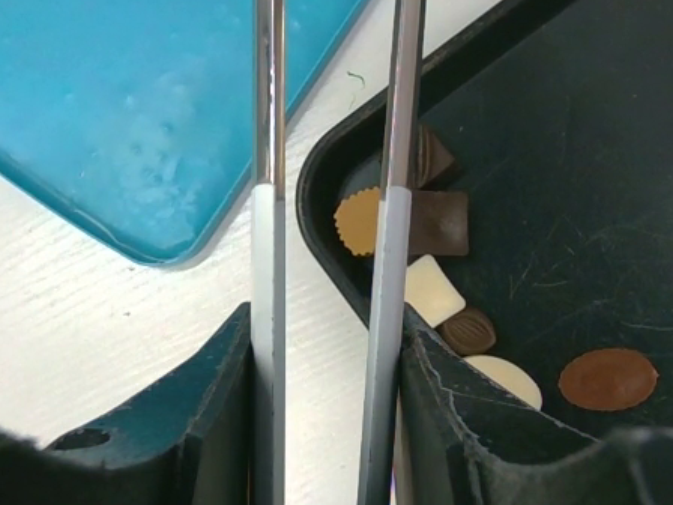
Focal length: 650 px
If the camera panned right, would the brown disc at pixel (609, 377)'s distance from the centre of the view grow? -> No.
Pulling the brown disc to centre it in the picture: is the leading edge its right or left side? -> Left.
